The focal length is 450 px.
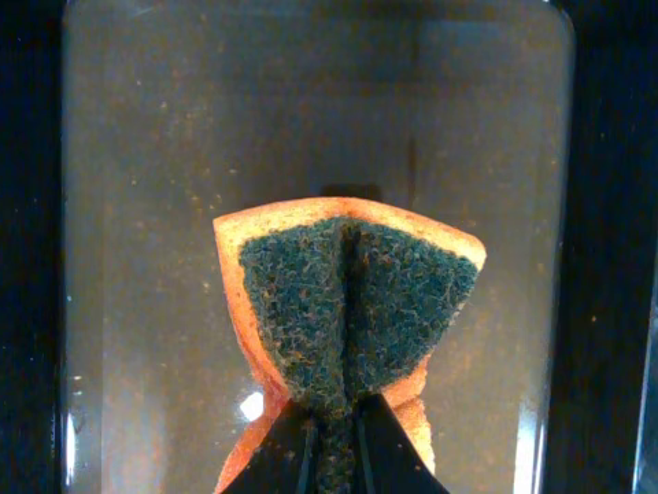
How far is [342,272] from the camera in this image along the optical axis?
86mm

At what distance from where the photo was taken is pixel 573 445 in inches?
5.67

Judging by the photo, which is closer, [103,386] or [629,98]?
[629,98]

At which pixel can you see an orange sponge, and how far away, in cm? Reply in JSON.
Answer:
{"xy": [351, 297], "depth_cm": 8.8}

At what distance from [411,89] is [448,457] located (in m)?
0.130

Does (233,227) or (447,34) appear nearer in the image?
(233,227)

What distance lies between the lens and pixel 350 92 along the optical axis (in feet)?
0.493

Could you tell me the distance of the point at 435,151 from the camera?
151mm

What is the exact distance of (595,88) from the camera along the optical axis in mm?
139

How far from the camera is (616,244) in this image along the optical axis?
0.129 m

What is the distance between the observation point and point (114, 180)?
0.502 ft

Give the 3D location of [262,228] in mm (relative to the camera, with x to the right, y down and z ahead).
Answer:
(-13, -4, 87)

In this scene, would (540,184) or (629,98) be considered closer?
(629,98)

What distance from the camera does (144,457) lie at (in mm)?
160

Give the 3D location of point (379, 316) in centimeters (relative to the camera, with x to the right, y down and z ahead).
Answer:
(1.0, 1.3, 8.6)

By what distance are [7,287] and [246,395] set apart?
0.082 m

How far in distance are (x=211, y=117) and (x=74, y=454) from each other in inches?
5.10

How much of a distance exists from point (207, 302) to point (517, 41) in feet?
0.454
